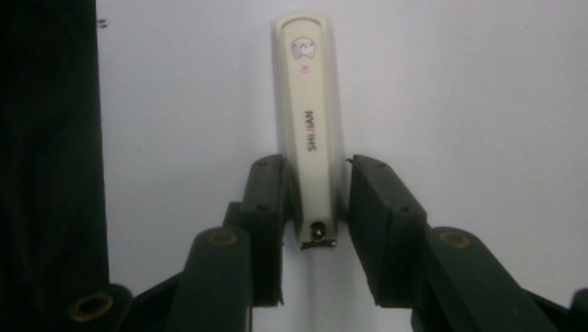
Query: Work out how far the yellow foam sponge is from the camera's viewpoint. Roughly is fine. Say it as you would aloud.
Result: not in frame
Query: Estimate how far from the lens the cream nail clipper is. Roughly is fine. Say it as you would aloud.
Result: eighty-nine millimetres
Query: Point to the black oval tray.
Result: not found
